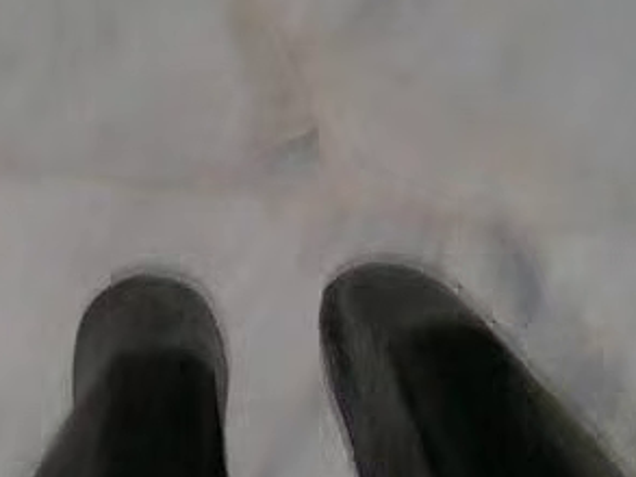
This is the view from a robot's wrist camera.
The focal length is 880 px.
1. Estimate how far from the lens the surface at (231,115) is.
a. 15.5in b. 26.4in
b.
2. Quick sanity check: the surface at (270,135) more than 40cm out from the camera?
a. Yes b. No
a.
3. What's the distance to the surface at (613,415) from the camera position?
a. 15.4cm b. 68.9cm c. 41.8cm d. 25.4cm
b.
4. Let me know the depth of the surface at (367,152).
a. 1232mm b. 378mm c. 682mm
c.
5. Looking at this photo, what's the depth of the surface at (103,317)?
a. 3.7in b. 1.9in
a.
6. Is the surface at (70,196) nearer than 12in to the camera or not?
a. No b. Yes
a.
